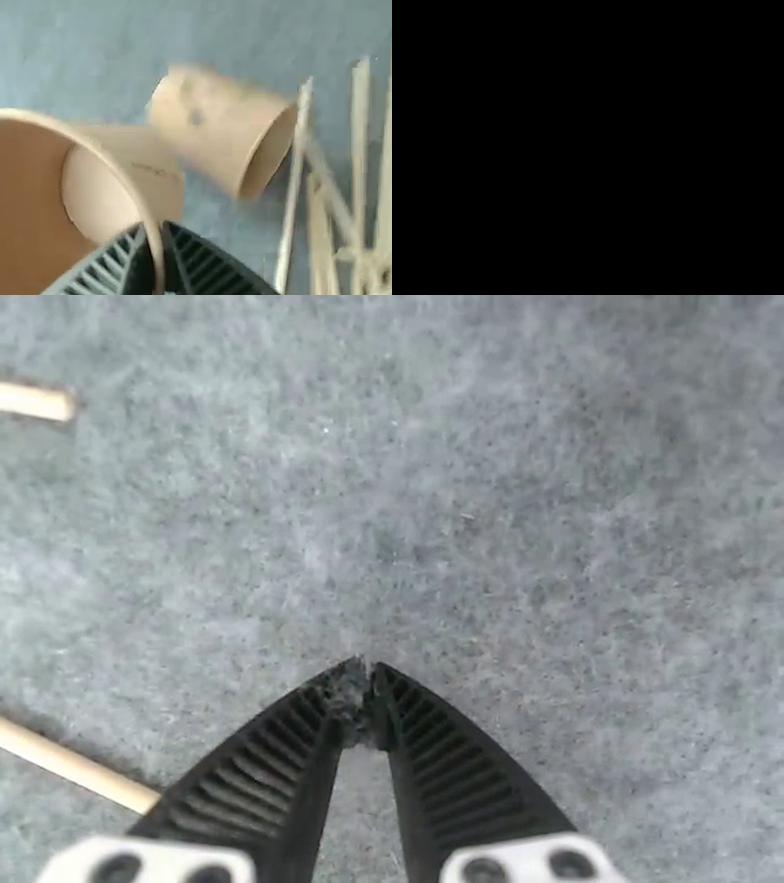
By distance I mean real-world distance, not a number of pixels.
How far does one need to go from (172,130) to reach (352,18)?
167 mm

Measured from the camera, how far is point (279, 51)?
348 mm

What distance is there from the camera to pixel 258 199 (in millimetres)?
318

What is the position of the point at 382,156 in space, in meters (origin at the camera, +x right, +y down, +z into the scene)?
(0.127, 0.007, 0.314)

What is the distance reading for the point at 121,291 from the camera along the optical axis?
100 mm

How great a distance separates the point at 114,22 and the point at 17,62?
0.277 feet

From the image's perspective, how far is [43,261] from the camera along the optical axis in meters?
0.19

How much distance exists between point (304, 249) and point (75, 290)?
22.8cm

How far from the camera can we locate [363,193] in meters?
0.31

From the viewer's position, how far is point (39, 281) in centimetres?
18.2

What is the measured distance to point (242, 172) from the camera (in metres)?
0.26

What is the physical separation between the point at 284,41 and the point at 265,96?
0.286 feet

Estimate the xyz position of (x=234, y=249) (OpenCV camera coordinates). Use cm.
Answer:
(2.6, 6.9, 30.8)

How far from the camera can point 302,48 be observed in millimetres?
347

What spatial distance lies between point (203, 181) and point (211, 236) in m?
0.04

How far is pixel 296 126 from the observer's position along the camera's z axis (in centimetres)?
33.1

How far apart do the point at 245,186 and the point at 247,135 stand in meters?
0.06

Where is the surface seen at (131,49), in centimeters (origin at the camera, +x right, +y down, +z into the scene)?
(-5.1, -7.6, 36.2)
